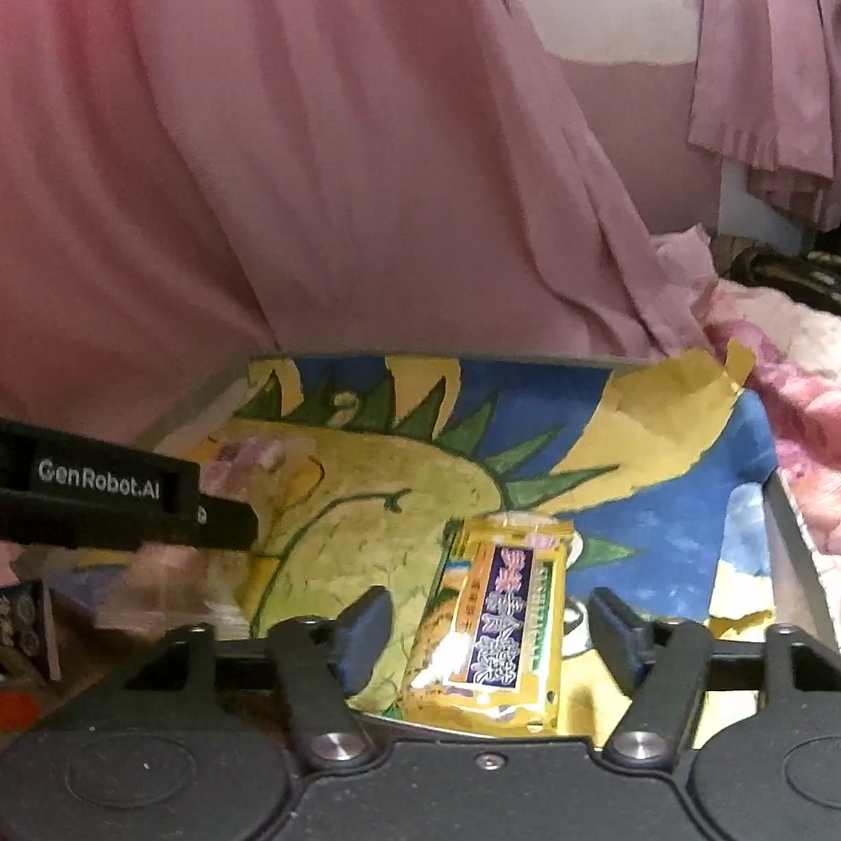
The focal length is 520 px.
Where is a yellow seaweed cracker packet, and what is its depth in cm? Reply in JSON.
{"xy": [485, 653], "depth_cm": 16.6}
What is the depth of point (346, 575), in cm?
21.8
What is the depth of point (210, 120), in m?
0.256
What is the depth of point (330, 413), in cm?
34.0
